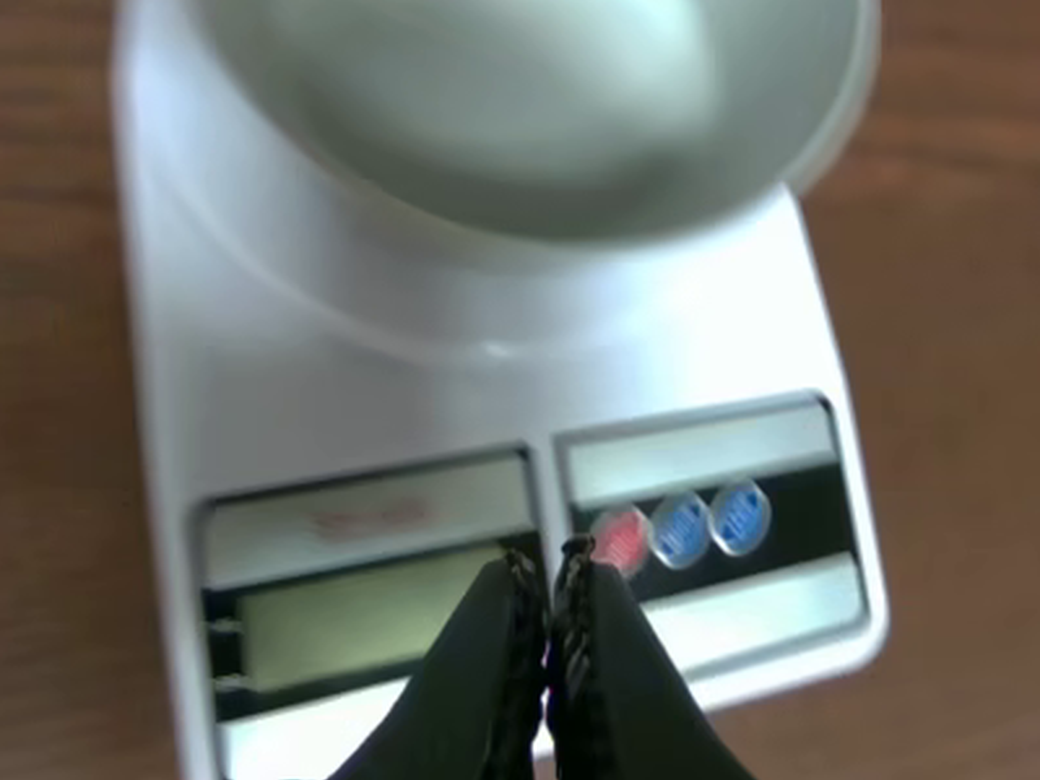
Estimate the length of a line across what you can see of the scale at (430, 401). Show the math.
True span: about 15.0 cm
Edge pixels: (138, 353), (811, 272)
Span in pixels = sqrt((811 - 138)^2 + (353 - 272)^2) = 678 px
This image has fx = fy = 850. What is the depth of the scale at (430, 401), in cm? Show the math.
Depth = focal length * true span / span in pixels = 850 * 15.0 / 678 = 18.8 cm
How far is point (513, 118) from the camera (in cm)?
17.5
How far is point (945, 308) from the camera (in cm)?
24.2
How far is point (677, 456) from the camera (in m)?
0.19
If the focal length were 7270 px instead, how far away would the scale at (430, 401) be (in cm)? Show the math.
Depth = focal length * true span / span in pixels = 7270 * 15.0 / 678 = 160.8 cm
